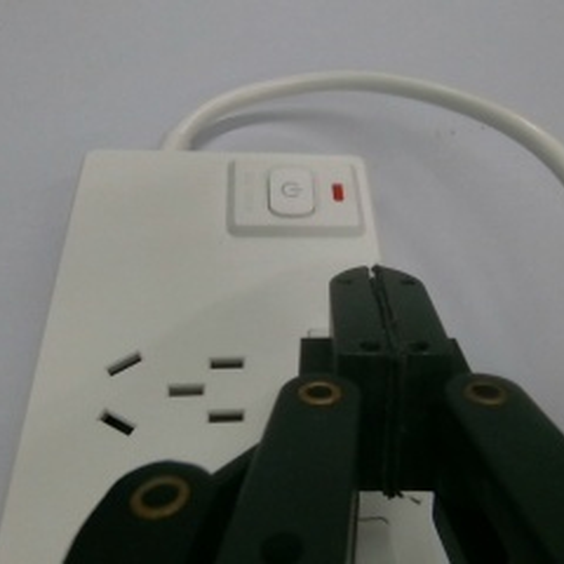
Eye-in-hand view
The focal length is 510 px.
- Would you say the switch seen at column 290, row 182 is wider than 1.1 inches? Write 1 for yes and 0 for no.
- 0
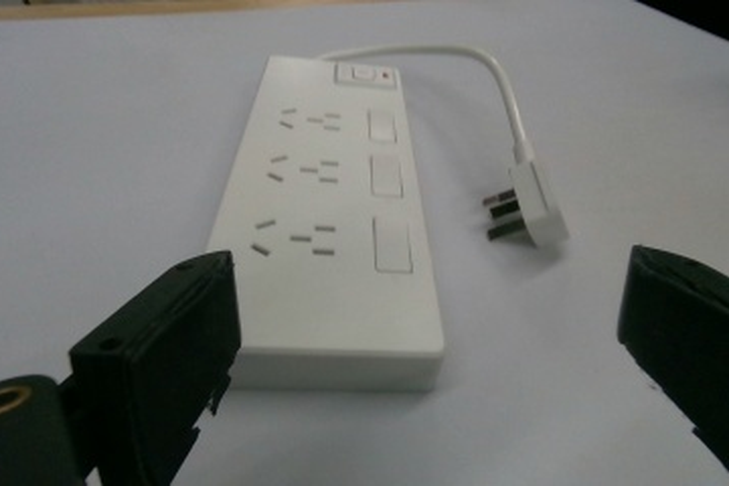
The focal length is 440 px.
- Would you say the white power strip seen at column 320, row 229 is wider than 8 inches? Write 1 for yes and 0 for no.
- 0
